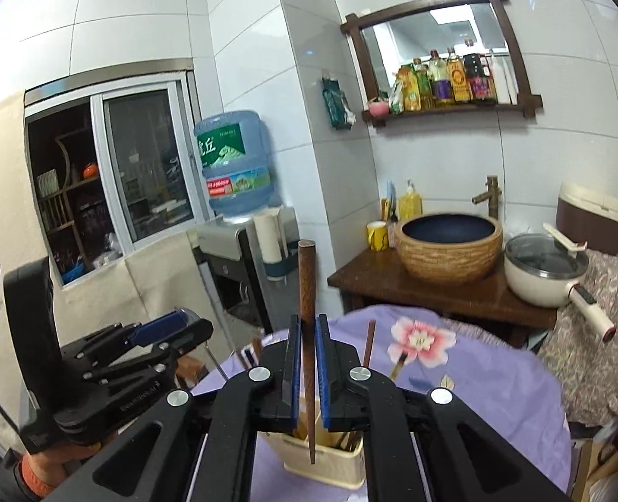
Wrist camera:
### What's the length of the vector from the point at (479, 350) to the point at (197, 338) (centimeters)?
About 53.8 cm apart.

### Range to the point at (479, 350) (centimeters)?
It's 44.8 cm away.

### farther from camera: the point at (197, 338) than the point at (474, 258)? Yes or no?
No.

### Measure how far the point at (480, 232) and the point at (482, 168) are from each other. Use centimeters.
It comes to 26.8 cm.

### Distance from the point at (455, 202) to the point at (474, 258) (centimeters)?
About 42.6 cm, straight-line.

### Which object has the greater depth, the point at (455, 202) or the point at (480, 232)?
The point at (455, 202) is more distant.

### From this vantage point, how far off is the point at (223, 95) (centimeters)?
I'd estimate 107.6 cm.

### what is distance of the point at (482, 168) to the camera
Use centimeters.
85.0 cm.

